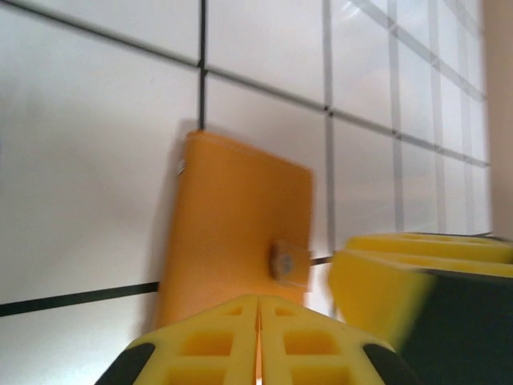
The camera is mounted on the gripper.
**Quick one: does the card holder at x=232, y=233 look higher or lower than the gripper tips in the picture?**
The card holder at x=232, y=233 is higher in the picture.

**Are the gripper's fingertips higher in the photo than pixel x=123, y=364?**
Yes.

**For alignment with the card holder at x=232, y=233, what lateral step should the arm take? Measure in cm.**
Probably 1.1 cm to the left.

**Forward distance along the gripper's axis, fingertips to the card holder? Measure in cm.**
Close to 4.9 cm.

